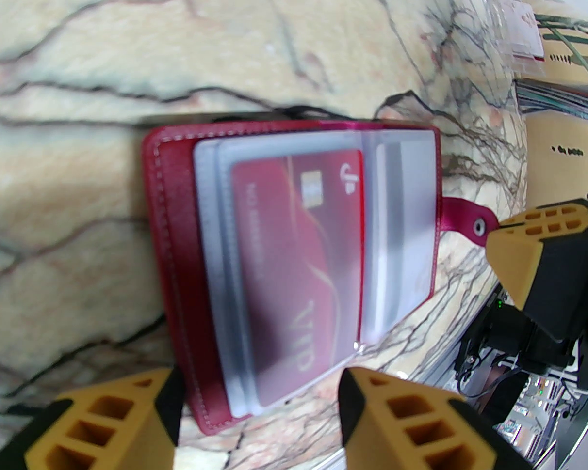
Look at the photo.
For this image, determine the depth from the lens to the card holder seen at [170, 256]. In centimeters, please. 7.5 centimeters, roughly.
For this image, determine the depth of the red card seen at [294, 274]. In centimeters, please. 10.0 centimeters, roughly.
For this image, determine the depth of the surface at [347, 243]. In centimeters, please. 11.5 centimeters, roughly.
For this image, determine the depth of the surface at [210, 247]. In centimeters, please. 8.1 centimeters, roughly.
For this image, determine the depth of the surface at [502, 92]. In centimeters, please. 29.8 centimeters, roughly.
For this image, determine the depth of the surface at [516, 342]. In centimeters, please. 30.2 centimeters, roughly.
